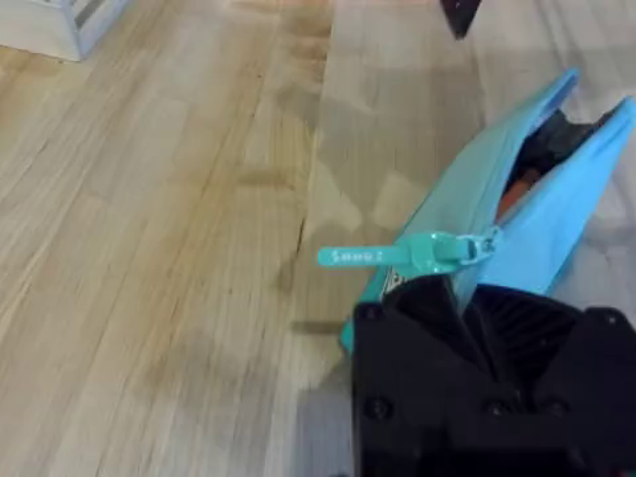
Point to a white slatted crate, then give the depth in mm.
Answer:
[25, 20], 353 mm

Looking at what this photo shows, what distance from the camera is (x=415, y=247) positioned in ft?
0.647

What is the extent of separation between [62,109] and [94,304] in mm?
158

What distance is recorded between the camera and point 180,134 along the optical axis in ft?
1.128

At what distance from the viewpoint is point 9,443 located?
223mm

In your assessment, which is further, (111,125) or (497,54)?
(497,54)

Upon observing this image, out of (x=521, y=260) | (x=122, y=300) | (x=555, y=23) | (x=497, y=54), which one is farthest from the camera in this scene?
(x=555, y=23)

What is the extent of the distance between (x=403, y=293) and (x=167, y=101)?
0.268m

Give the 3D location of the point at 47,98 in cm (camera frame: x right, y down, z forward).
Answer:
(-18.8, -9.7, 34.9)

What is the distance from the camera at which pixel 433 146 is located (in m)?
0.366

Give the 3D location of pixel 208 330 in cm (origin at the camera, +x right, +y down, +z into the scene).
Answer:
(-5.8, 5.0, 26.2)

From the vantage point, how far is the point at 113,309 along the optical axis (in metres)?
0.264

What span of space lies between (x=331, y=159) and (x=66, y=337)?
0.197 meters

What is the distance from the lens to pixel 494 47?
45.8 centimetres

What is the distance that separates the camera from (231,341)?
26.0 cm

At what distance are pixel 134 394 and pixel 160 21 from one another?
0.316 m

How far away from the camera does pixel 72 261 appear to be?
0.914 feet

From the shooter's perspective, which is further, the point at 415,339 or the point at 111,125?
the point at 111,125
